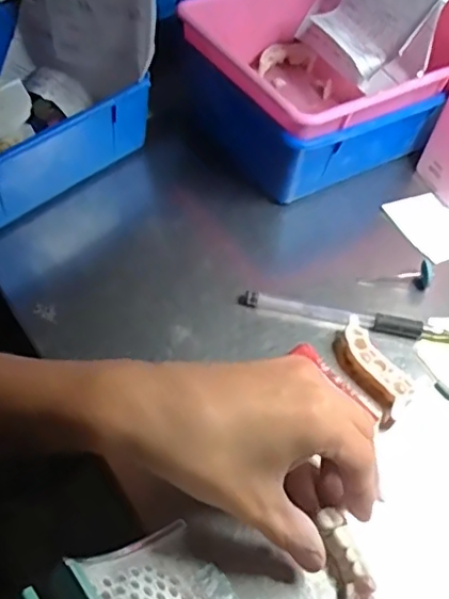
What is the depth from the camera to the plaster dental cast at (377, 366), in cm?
37.4
